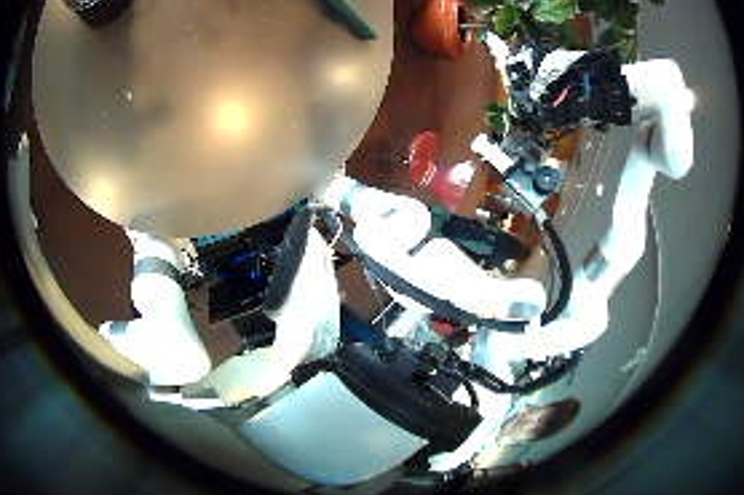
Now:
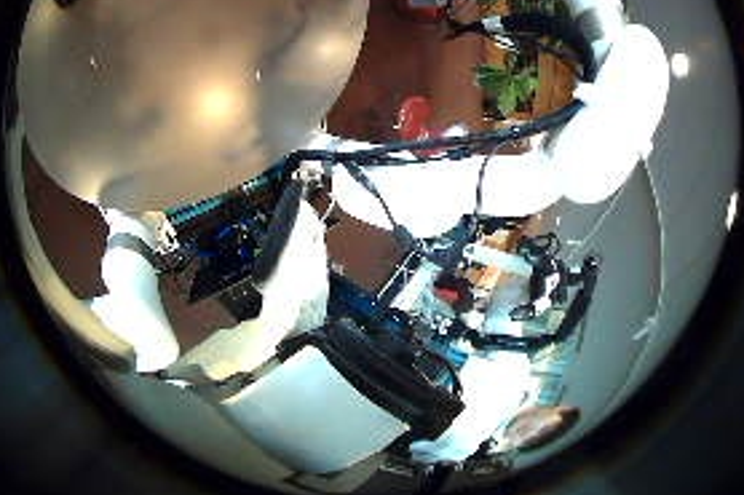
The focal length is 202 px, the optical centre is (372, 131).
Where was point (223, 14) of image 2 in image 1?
[260, 66]
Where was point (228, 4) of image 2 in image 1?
[266, 55]
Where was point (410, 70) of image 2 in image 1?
[423, 105]
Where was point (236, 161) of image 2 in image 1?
[263, 200]
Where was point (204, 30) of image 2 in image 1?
[242, 80]
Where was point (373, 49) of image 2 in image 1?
[389, 83]
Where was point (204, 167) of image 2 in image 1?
[233, 203]
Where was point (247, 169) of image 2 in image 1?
[271, 207]
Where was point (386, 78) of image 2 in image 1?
[399, 112]
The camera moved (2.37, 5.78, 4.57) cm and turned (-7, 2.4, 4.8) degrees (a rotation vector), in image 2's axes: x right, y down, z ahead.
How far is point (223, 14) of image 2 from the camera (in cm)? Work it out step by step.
Same point in image 1: (260, 66)
Lens distortion: too large to triangulate
Depth ≈ 26.1 cm
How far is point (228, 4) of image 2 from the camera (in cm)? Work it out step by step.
Same point in image 1: (266, 55)
Lens distortion: too large to triangulate
Depth ≈ 26.2 cm
